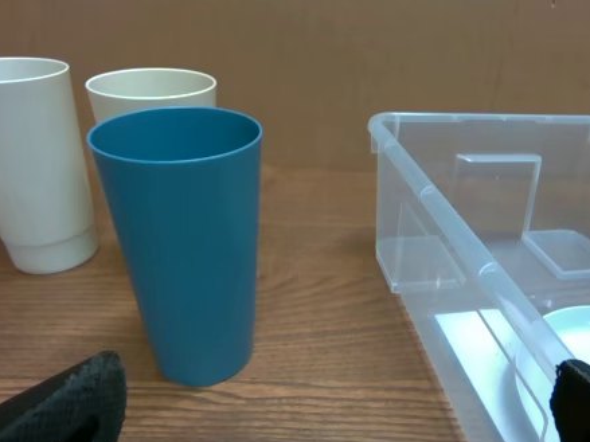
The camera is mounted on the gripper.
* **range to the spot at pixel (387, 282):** 0.392 meters.
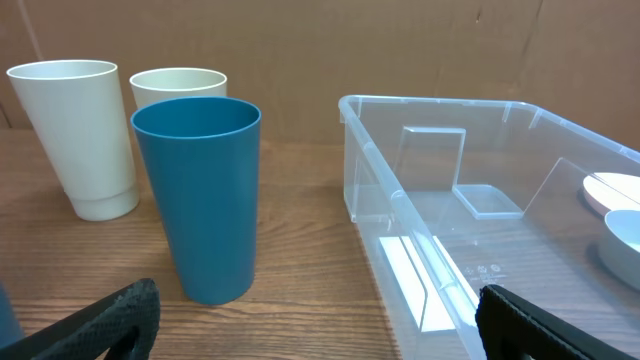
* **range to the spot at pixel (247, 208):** 0.254 meters.
